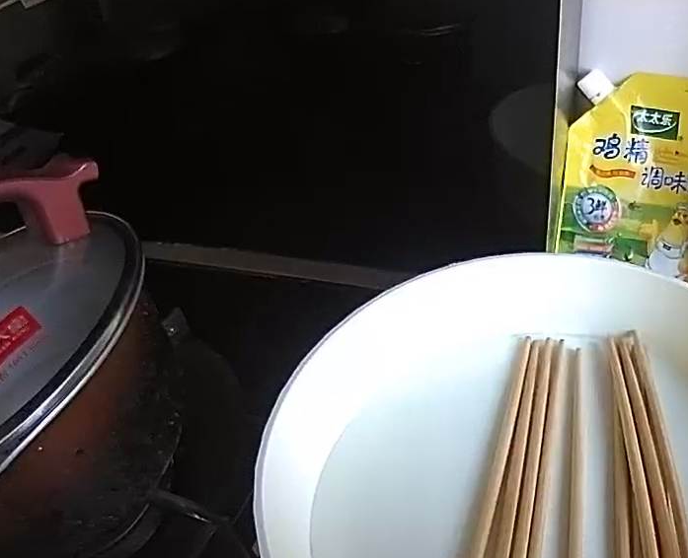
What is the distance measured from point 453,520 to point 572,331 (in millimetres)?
154

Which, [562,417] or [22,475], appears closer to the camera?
[22,475]

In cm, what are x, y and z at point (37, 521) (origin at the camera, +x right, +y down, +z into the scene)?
(-14.3, 9.5, 23.2)

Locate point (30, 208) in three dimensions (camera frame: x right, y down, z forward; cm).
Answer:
(-16.0, -4.4, 27.9)

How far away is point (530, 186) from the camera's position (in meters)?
0.382

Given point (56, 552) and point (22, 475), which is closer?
point (22, 475)

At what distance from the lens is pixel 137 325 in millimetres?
275

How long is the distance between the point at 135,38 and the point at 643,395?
1.513ft

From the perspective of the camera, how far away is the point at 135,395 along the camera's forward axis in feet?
0.887

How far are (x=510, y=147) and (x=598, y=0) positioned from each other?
128 millimetres

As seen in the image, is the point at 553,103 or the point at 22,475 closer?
the point at 22,475

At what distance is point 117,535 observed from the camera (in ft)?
0.890

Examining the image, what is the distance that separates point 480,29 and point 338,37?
0.094 metres

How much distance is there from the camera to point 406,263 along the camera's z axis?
466 mm

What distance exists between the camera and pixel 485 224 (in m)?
0.415

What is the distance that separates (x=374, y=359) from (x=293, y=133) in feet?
0.620

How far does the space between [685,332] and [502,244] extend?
0.144 meters

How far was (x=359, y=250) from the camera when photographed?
480mm

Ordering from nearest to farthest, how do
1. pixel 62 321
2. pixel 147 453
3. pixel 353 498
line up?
pixel 62 321 < pixel 147 453 < pixel 353 498

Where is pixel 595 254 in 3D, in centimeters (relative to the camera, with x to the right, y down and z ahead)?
(18.5, -2.3, 42.6)

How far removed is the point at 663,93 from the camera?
1.223 ft

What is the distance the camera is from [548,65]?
329 mm

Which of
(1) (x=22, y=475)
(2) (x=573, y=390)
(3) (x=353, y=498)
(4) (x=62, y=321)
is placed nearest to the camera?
(1) (x=22, y=475)
